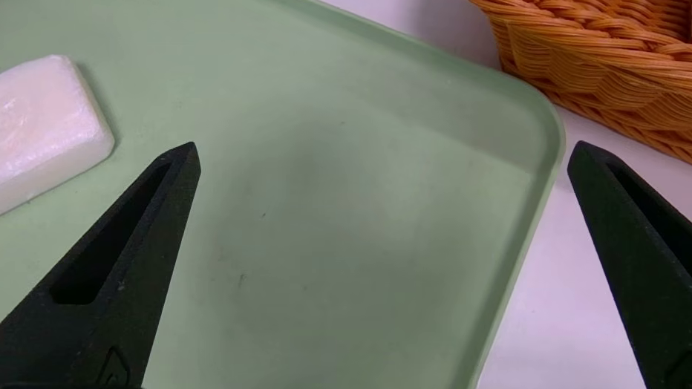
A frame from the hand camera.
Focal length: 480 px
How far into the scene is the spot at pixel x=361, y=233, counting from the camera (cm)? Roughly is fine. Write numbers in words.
Twenty-three centimetres
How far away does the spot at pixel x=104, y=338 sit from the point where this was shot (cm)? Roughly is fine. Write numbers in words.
Seven centimetres
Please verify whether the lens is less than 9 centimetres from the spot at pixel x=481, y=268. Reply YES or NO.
NO
